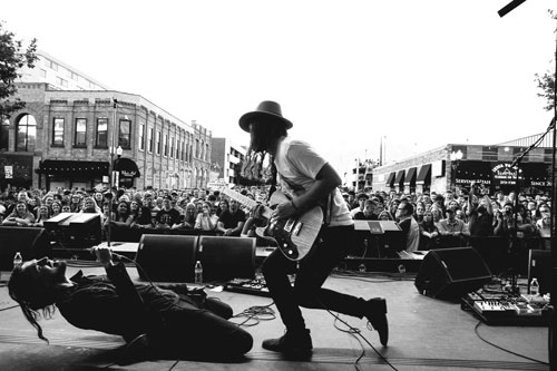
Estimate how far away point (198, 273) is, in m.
6.43
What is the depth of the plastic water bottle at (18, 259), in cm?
655.9
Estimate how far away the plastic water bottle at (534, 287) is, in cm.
618.0
